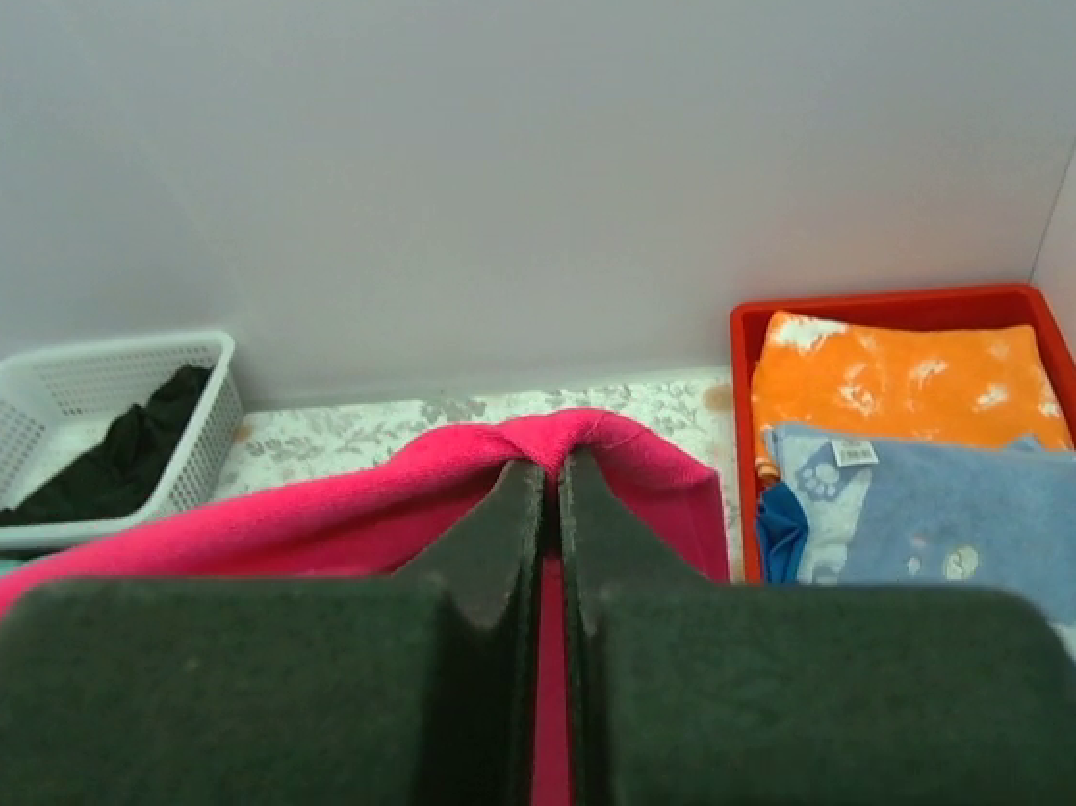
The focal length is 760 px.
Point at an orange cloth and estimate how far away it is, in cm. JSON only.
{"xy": [951, 387], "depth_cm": 69.9}
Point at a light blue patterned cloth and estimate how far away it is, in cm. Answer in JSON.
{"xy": [1011, 518], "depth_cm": 57.5}
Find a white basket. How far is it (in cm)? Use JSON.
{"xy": [45, 406], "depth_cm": 96.3}
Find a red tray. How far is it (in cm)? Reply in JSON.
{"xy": [1007, 304], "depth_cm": 72.2}
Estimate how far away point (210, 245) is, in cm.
78.7
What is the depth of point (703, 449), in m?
0.766
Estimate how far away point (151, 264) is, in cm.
81.6
